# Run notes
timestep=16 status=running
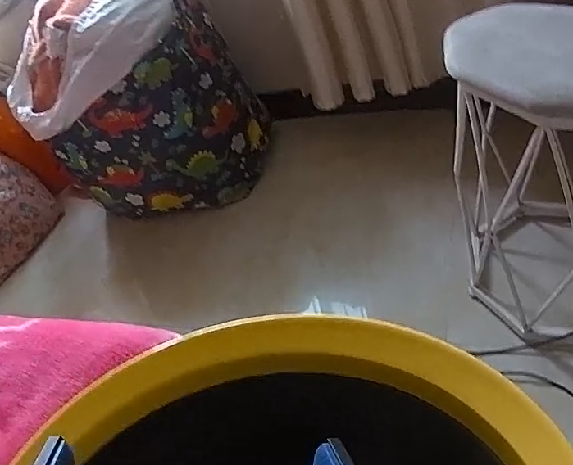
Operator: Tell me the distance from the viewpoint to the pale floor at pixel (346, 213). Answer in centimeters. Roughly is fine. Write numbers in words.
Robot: one hundred eleven centimetres
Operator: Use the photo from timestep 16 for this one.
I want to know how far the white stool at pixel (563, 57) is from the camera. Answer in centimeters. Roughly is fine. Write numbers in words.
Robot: fifty-four centimetres
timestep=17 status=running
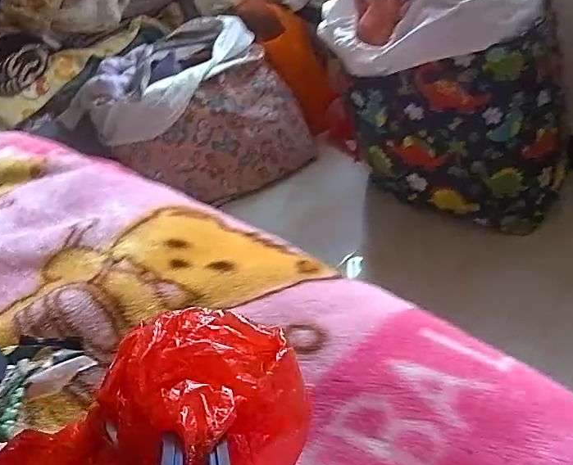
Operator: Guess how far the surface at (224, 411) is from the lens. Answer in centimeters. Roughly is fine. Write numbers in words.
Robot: twelve centimetres
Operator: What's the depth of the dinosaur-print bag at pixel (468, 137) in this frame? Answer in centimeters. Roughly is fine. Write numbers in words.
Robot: ninety-five centimetres
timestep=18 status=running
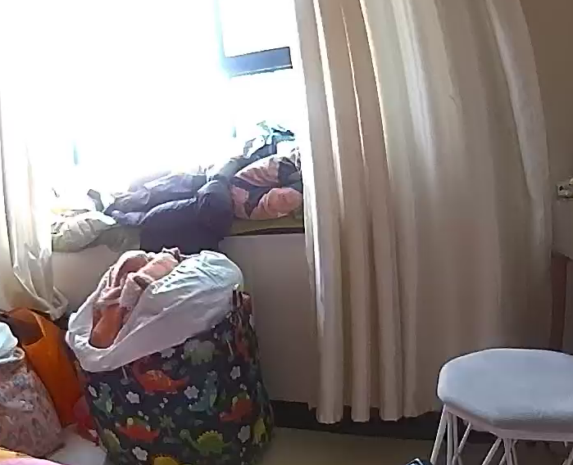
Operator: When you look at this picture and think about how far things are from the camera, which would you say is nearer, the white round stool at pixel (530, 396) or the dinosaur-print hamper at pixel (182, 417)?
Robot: the white round stool
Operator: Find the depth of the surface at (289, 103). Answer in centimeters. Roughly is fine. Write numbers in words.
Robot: two hundred twenty-eight centimetres
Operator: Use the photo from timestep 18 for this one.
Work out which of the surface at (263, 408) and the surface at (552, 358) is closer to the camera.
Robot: the surface at (552, 358)
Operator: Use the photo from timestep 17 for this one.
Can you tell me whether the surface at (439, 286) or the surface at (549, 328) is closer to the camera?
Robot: the surface at (549, 328)
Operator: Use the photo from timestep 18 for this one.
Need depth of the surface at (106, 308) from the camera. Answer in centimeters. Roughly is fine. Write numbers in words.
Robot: one hundred twenty-seven centimetres
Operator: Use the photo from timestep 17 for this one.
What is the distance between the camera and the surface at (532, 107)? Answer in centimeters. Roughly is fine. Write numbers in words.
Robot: ninety centimetres
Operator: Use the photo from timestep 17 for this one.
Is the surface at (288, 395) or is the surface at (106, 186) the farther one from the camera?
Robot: the surface at (106, 186)
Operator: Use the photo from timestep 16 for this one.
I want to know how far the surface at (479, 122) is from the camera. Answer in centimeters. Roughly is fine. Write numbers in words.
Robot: sixty-four centimetres
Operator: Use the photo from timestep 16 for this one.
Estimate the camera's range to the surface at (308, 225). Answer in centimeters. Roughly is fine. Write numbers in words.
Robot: one hundred twelve centimetres
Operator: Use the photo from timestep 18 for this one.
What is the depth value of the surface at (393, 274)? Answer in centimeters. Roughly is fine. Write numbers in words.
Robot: one hundred thirty-two centimetres
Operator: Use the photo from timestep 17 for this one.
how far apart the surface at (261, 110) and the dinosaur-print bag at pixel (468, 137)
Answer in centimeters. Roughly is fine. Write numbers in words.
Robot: fifty-seven centimetres
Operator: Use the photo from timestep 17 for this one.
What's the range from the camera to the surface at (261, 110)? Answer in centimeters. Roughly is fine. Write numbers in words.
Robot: one hundred thirty-two centimetres
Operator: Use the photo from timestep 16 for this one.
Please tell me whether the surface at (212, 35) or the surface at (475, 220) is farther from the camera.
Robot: the surface at (212, 35)
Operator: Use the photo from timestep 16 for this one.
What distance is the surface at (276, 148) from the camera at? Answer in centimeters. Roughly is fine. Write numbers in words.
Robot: one hundred thirty-eight centimetres
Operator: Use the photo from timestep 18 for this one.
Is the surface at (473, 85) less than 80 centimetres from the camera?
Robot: no
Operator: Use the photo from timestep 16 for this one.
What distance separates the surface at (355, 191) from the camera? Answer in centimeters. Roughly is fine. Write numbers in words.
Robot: one hundred sixteen centimetres
